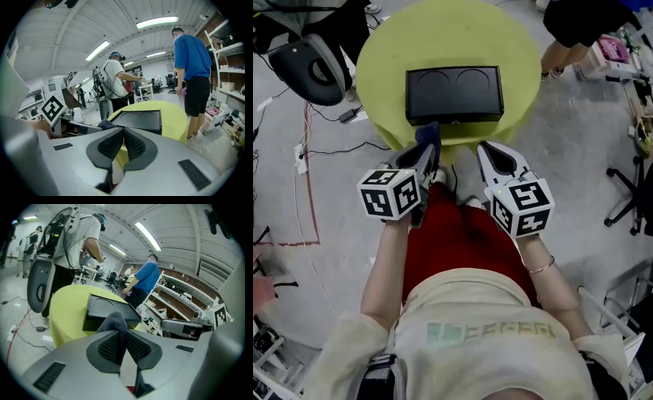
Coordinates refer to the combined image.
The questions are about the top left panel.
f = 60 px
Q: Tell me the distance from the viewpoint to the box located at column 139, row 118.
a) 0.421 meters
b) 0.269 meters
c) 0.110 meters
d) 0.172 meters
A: b
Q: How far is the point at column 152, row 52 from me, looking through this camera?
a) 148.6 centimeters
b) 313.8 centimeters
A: b
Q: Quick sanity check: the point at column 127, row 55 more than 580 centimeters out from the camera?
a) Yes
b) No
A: b
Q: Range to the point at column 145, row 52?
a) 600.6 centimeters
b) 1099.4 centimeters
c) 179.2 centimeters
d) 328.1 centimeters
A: d
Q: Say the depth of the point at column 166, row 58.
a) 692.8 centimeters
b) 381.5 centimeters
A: b
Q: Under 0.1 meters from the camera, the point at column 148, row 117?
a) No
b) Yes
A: a
